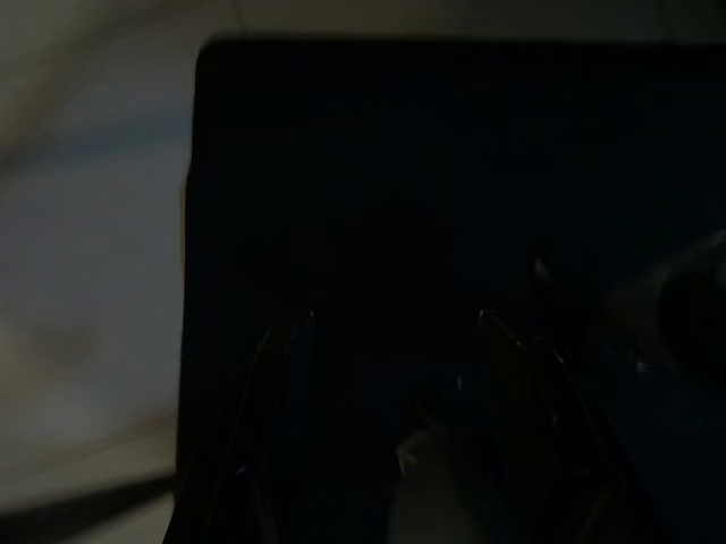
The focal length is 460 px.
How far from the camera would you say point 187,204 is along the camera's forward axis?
0.651 metres

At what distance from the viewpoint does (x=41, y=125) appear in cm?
78.1

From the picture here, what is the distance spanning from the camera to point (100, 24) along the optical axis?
0.776 metres

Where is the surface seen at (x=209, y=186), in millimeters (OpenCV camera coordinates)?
(-225, -130, 648)

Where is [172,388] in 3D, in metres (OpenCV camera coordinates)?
(-0.273, 0.159, 0.638)

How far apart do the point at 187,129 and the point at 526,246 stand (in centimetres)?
52.9

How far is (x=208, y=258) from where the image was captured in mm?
638

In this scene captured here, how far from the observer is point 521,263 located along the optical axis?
60.8 cm

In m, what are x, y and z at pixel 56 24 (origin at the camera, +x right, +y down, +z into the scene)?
(-0.549, -0.449, 0.786)

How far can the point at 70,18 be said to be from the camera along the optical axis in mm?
783

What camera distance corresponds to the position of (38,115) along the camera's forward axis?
2.570ft

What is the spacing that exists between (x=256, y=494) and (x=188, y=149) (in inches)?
27.29

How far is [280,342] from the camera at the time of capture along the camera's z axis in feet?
0.288

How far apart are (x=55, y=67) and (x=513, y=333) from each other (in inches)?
38.59

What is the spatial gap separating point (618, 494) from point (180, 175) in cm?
70.2

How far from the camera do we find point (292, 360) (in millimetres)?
83
